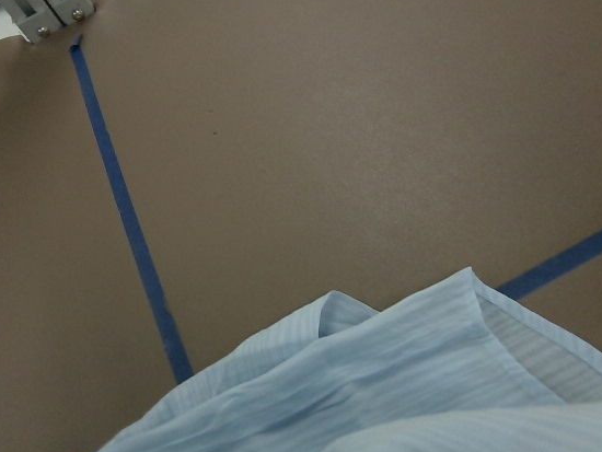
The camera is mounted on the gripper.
The camera sees the surface at (95, 374) at a depth of 28.1 cm.
The camera sees the surface at (236, 254) at a depth of 29.9 cm.
The camera sees the surface at (439, 382) at a depth of 23.9 cm.
The camera sees the surface at (501, 371) at a depth of 23.6 cm.
The camera sees the surface at (400, 253) at a depth of 27.5 cm.
The camera sees the surface at (43, 240) at a depth of 33.6 cm.
